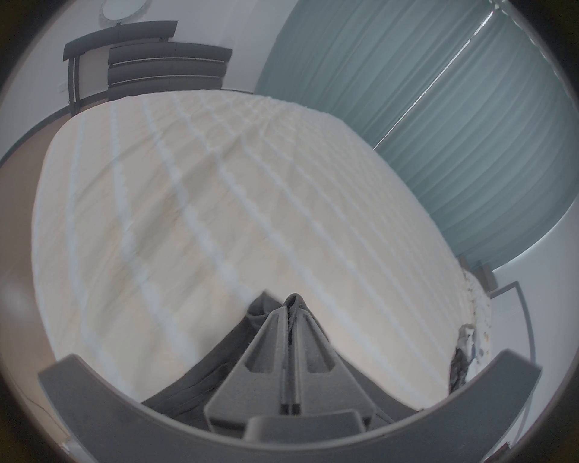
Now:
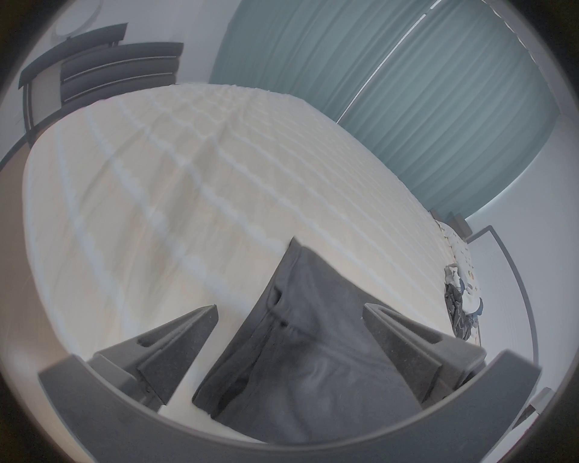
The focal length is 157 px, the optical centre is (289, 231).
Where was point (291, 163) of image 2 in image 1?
[302, 190]
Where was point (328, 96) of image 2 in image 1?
[369, 119]
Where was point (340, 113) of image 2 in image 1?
[379, 139]
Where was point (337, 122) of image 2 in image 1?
[374, 148]
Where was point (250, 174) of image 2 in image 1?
[246, 199]
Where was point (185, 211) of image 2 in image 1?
[158, 234]
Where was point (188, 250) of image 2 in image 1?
[149, 277]
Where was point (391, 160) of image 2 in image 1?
[426, 196]
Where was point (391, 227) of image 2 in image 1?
[409, 278]
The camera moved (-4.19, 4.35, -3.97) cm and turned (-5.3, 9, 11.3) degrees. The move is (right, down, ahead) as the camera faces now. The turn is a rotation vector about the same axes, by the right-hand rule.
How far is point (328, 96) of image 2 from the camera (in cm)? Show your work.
In image 1: (369, 119)
Lens distortion: too large to triangulate
Depth ≈ 111.4 cm
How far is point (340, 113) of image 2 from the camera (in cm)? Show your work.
In image 1: (379, 139)
Lens distortion: too large to triangulate
Depth ≈ 118.0 cm
